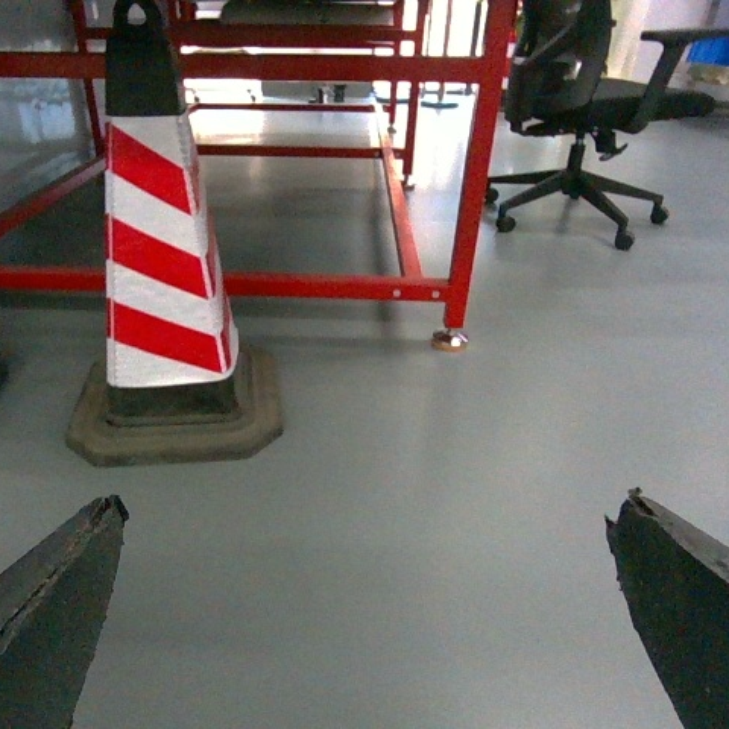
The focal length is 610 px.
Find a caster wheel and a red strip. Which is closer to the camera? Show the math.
Caster wheel: pixel (624, 239), depth ≈ 184.2 cm
Red strip: pixel (132, 160), depth ≈ 86.7 cm
Compare the depths: 86.7 < 184.2
Closer: red strip
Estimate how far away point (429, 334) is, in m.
1.371
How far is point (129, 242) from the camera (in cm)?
91.1
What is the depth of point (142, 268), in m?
0.928
